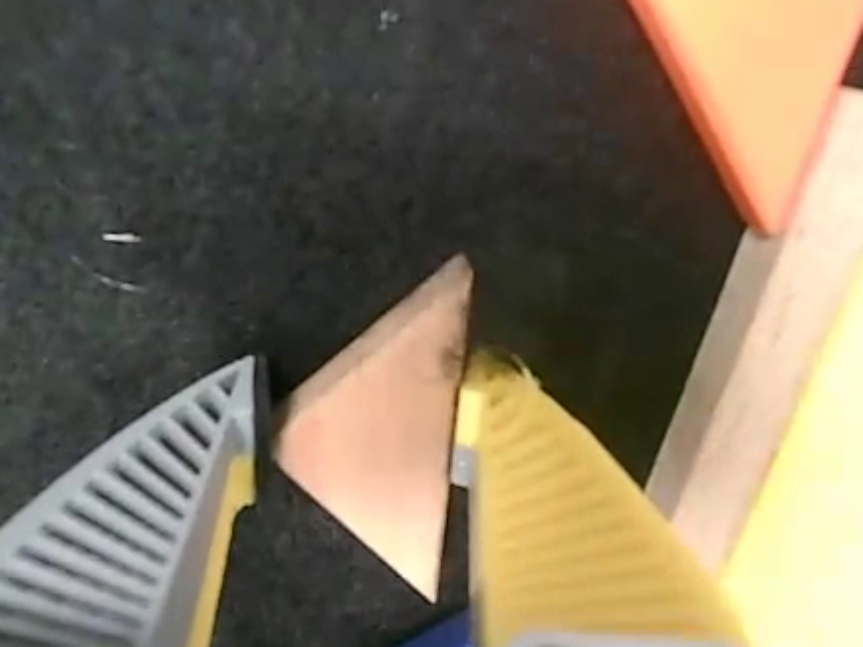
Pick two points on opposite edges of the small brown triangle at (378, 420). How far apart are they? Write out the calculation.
Physical span ≈ 2.1 cm
Endpoints: (287, 409), (450, 429)
Span in the image = sqrt((450 - 287)^2 + (429 - 409)^2) = 164 px
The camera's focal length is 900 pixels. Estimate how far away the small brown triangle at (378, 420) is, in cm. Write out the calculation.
Distance from the camera = focal length * physical span / span in the image = 900 * 2.1 / 164 = 11.5 cm
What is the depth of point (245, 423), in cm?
10.9
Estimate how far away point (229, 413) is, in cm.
10.8
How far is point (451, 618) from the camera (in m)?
0.130
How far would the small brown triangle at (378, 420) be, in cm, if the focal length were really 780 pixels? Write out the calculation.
Distance from the camera = focal length * physical span / span in the image = 780 * 2.1 / 164 = 10.0 cm
